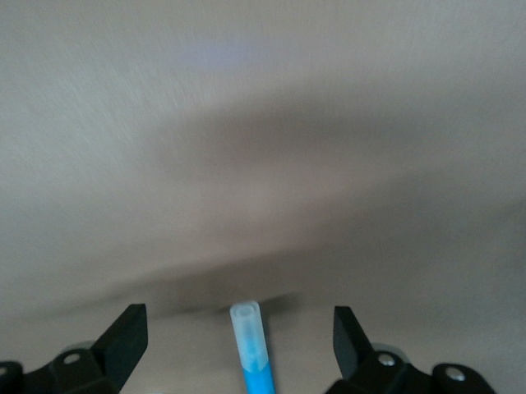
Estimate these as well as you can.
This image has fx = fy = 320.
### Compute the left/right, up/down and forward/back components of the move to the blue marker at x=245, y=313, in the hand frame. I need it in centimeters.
right by 0.0; down by 0.3; forward by 0.7

